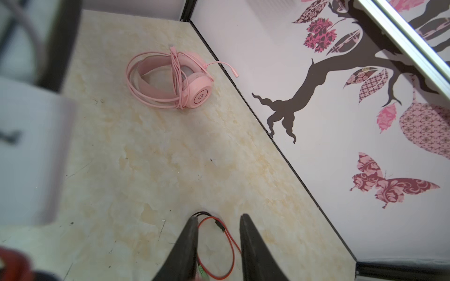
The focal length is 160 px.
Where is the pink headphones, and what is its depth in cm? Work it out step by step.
Location: (194, 87)
Endpoints: (126, 66), (211, 90)
Size in pixels = sqrt((211 - 126)^2 + (90 - 66)^2) = 88 px
Actual size ≈ 24.4 cm
Depth = focal length * actual size / size in pixels = 160 * 24.4 / 88 = 44.4 cm
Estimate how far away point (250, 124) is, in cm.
60.6
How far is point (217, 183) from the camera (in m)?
0.420
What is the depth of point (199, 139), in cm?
45.3
